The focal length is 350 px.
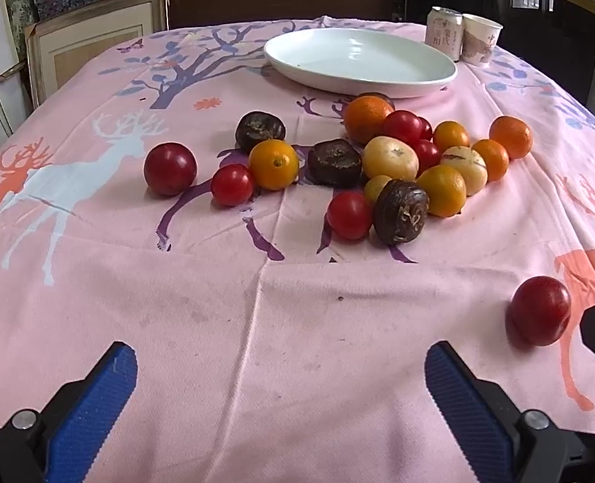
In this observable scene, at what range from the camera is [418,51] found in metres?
0.45

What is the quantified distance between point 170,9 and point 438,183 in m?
1.27

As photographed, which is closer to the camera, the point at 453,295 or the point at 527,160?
the point at 453,295

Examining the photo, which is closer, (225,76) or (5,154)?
(5,154)

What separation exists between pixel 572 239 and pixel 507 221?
6.4cm

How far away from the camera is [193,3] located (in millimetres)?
1028

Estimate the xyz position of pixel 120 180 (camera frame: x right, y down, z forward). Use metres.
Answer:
(-0.150, -0.053, 0.270)

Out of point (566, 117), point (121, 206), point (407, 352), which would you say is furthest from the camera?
point (566, 117)

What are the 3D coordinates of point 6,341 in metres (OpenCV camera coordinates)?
(-0.181, 0.062, 0.158)

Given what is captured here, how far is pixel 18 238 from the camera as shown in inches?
8.54

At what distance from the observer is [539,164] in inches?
11.50

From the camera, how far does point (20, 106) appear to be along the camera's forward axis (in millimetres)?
1075

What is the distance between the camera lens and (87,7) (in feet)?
3.09

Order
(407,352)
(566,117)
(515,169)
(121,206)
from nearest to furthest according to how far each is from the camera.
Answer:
1. (407,352)
2. (121,206)
3. (515,169)
4. (566,117)

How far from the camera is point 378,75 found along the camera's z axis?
0.41 m

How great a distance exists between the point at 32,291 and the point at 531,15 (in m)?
2.56

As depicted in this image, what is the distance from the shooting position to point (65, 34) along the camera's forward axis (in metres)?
0.98

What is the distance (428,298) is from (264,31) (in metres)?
0.59

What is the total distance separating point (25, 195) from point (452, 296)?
354 mm

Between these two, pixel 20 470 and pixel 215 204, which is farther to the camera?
pixel 215 204

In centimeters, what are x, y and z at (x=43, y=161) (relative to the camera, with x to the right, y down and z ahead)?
(-26.3, -8.5, 29.1)

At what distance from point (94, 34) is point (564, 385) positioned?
1.52 meters

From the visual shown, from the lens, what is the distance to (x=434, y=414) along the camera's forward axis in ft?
0.47
